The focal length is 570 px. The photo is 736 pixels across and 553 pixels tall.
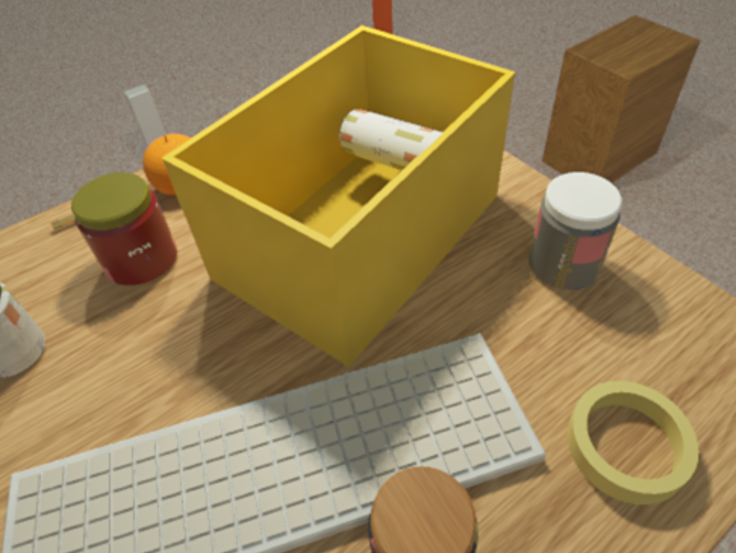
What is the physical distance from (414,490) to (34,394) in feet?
1.301

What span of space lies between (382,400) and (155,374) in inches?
8.97

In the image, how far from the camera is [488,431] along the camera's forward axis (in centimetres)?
49.5

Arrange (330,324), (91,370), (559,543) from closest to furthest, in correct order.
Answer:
1. (559,543)
2. (330,324)
3. (91,370)

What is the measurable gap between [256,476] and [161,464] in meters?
0.083

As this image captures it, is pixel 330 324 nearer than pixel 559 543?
No

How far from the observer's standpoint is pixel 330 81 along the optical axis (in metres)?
0.654

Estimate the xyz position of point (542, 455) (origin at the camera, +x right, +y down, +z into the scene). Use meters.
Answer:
(0.145, 0.148, 0.483)

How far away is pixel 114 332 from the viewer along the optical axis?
1.989ft

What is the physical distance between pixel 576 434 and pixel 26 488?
0.458 m

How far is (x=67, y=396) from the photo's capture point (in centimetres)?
56.0

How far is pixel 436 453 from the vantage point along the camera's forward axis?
1.591 feet

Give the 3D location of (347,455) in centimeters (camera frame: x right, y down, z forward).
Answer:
(-1.7, 14.9, 48.9)

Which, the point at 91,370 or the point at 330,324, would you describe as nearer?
the point at 330,324

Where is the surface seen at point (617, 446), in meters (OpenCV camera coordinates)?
(0.214, 0.145, 0.498)

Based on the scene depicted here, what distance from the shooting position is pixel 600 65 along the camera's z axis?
1744mm

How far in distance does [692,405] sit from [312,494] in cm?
34.4

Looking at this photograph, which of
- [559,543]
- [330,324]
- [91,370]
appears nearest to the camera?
[559,543]

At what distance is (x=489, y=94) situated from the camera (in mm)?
557

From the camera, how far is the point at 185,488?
0.479 metres

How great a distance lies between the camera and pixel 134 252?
0.605 metres

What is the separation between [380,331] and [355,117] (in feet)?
0.827
